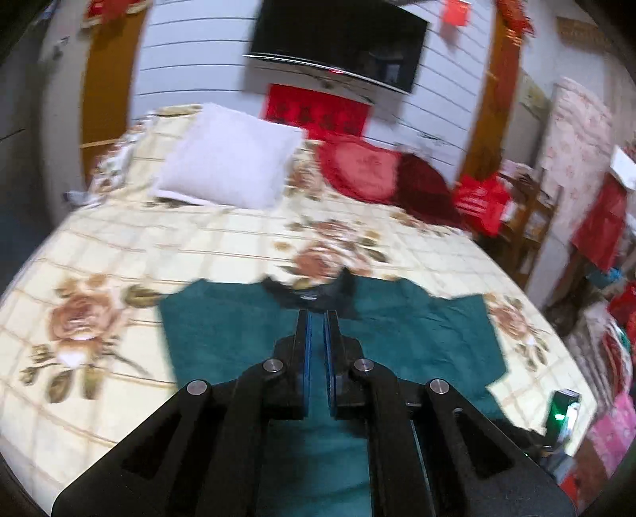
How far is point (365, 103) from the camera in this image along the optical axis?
97.0cm

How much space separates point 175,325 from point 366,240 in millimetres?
526

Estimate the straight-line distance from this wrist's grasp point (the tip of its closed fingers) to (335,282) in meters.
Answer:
0.309

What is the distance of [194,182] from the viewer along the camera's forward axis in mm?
632

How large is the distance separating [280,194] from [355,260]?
1.200 ft

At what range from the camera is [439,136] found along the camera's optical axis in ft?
3.645

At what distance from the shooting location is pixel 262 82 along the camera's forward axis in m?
0.836

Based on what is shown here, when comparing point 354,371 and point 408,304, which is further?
point 408,304

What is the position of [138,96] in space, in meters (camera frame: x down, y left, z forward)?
(-0.742, 0.791, 0.699)

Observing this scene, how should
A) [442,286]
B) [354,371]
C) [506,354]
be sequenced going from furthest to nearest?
[442,286] → [506,354] → [354,371]

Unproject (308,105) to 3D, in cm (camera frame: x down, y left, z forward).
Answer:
(-69.6, 2.8, 94.3)

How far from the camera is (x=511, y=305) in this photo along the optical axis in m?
0.549

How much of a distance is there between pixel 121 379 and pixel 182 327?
12.1cm

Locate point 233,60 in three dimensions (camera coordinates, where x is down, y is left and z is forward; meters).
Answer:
(-0.852, 0.344, 0.739)

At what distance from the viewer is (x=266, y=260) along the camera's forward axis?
501mm

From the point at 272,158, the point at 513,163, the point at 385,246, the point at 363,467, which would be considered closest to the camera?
the point at 363,467

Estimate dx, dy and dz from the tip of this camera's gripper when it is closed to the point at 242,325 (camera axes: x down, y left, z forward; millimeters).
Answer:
(52, 99, 189)

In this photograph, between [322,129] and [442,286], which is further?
[322,129]

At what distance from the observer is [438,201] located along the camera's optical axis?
1158 mm

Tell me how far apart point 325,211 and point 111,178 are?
2.522ft

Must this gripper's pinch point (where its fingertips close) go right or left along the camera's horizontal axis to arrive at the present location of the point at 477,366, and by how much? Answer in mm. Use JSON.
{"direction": "right", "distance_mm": 252}

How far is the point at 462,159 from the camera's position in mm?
1205

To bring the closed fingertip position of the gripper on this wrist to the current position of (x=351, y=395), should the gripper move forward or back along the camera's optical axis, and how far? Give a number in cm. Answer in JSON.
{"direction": "back", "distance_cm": 6.0}

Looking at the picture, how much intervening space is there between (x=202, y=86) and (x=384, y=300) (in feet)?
3.548

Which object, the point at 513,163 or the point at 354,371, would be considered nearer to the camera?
the point at 354,371

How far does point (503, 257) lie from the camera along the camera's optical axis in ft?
3.550

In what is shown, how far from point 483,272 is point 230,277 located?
75.7cm
